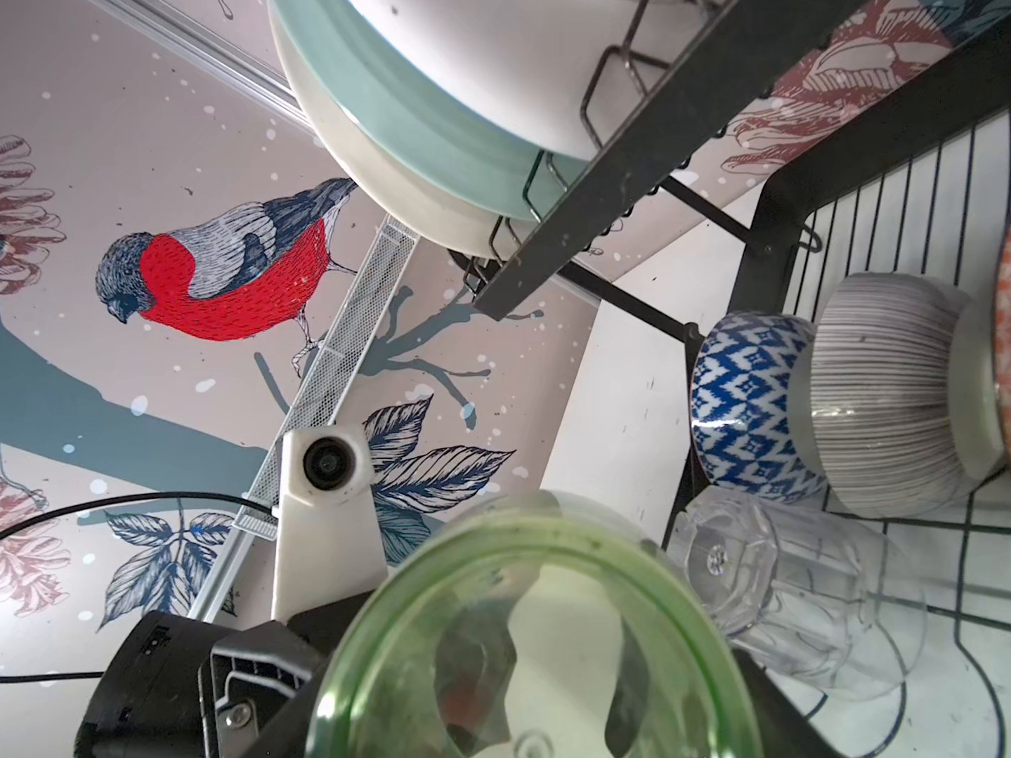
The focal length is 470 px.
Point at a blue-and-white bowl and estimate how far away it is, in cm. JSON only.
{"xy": [755, 343], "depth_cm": 25.9}
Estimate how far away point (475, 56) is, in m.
0.13
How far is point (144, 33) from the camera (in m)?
0.66
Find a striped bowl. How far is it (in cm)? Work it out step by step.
Pixel: (896, 472)
Edges: (886, 274), (896, 516)
Apparent size = sqrt((896 - 886)^2 + (516 - 274)^2) = 242 px
Physical size: about 10.1 cm
Depth = focal length * physical size / apparent size = 470 * 10.1 / 242 = 19.6 cm
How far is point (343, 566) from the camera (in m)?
0.20
